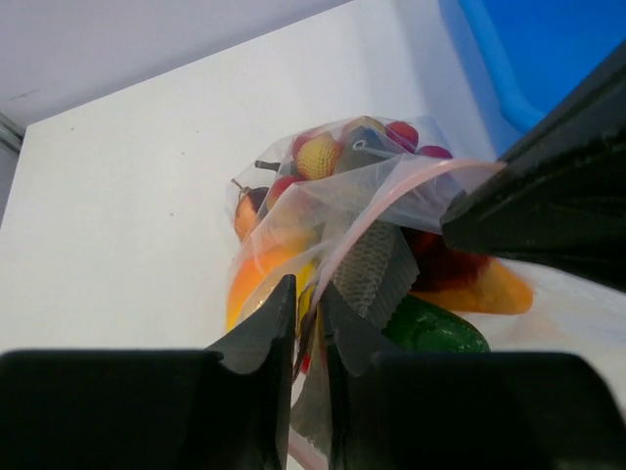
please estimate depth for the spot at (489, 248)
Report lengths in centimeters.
10.1
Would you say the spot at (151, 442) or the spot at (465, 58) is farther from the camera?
spot at (465, 58)
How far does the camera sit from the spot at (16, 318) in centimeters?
41.6
